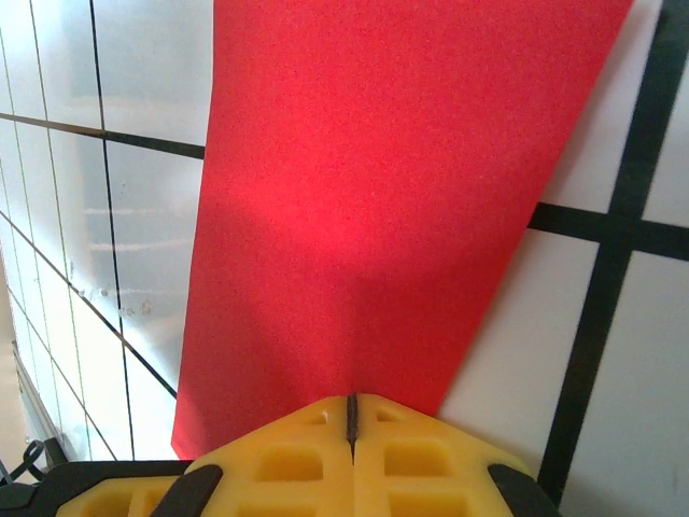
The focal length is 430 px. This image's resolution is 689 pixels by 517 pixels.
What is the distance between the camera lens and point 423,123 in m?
0.071

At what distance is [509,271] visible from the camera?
6.7 centimetres

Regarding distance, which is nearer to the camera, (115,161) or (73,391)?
(115,161)

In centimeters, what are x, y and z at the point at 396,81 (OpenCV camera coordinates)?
(0.9, -3.1, 7.3)

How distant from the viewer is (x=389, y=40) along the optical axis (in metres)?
0.073

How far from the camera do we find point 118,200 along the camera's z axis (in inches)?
7.31

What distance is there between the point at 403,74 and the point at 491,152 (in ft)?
0.070

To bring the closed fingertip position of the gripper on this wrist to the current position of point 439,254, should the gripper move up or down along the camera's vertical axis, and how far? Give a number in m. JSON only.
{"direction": "up", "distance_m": 0.036}

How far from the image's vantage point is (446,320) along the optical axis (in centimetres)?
7.5

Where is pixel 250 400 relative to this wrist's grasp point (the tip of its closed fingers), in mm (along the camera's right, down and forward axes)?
(-30, 6, 32)

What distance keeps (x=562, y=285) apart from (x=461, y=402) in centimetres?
2.9

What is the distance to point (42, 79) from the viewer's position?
0.795 feet

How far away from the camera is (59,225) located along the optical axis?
27.0 cm

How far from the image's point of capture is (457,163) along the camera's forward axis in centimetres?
6.8

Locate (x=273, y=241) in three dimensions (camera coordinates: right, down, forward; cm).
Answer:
(-1.7, -0.5, 10.5)

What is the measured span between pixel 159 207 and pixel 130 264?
48 mm

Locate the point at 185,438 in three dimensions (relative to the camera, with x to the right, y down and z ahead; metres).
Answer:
(-0.063, 0.070, 0.168)

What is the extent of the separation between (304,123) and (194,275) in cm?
6.9

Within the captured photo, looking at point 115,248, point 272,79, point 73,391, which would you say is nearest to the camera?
point 272,79

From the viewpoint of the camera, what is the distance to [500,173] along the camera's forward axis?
0.064m

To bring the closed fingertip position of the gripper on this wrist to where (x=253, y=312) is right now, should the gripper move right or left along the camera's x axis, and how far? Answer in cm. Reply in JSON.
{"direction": "left", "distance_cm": 2.7}

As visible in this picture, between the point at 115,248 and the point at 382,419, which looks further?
the point at 115,248

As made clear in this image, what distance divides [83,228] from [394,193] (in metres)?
0.219

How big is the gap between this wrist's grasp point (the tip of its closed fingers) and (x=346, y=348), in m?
0.016

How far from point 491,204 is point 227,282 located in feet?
0.270

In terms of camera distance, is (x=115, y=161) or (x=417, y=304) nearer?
(x=417, y=304)

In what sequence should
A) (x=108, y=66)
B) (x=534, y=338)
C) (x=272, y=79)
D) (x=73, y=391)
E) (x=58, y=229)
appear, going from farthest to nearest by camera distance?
(x=73, y=391), (x=58, y=229), (x=108, y=66), (x=272, y=79), (x=534, y=338)
